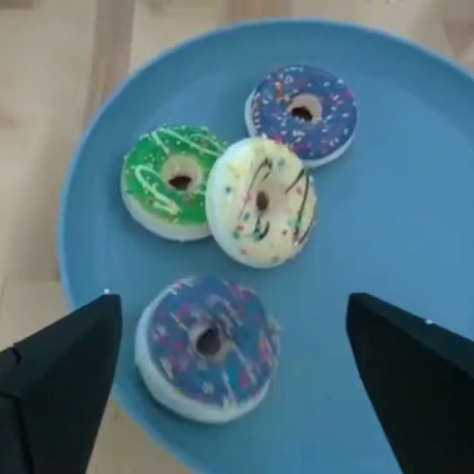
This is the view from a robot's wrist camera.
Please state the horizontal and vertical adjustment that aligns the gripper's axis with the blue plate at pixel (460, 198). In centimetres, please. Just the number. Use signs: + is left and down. [-10.2, -1.0]
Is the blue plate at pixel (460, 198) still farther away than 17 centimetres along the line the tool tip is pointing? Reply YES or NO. NO.
